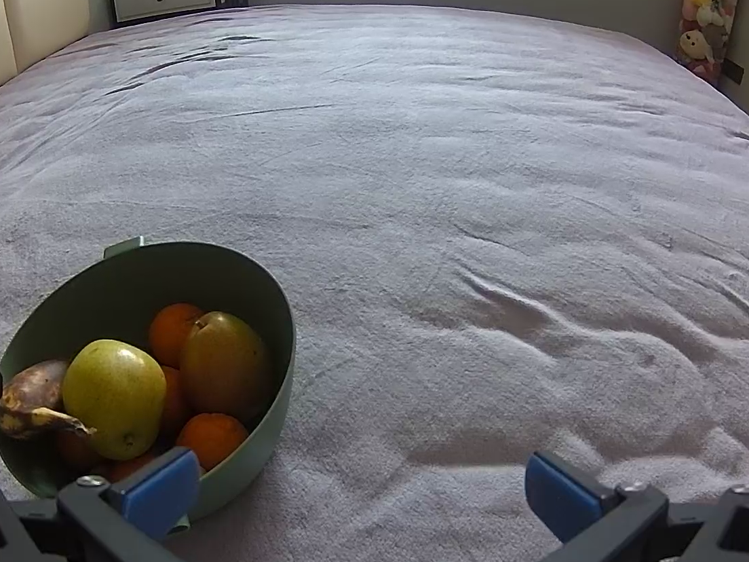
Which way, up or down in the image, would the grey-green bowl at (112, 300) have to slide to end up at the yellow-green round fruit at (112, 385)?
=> down
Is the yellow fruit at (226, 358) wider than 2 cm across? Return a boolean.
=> True
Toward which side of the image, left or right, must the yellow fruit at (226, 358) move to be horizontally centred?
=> right
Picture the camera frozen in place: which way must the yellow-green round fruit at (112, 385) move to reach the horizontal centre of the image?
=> right
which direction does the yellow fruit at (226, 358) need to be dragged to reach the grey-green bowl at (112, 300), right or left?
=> left
